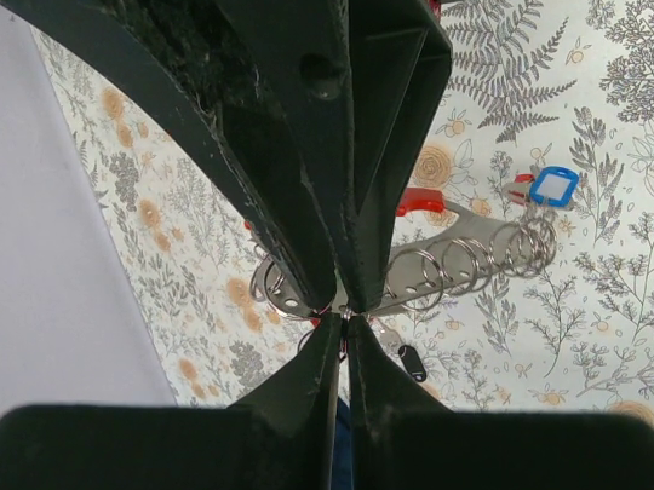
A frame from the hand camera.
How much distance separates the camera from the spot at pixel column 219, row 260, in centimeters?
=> 61.5 centimeters.
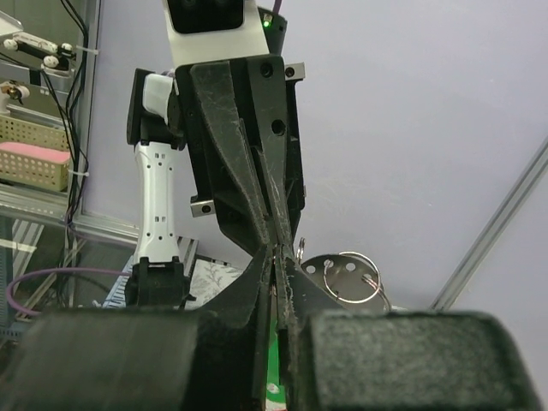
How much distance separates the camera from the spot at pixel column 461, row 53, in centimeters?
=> 69.1 centimeters.
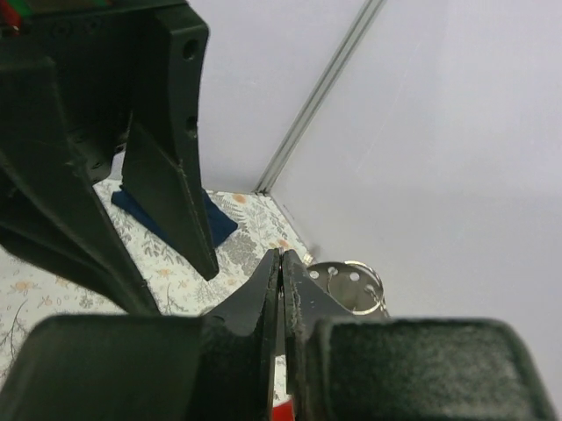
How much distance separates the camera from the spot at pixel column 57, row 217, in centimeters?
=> 11.2 centimeters.
